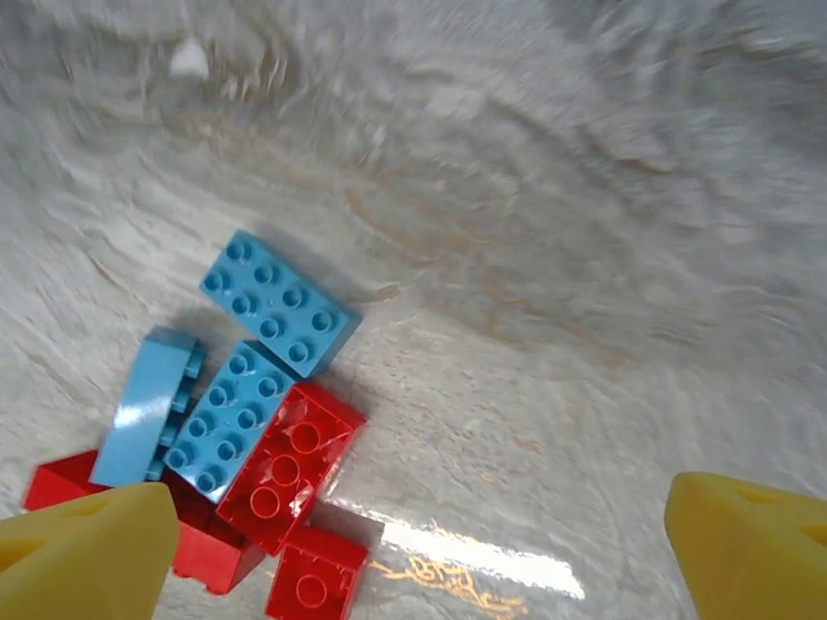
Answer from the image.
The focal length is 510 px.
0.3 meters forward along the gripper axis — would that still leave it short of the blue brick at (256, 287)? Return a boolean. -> false
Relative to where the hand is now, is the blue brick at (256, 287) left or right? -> Should be left.
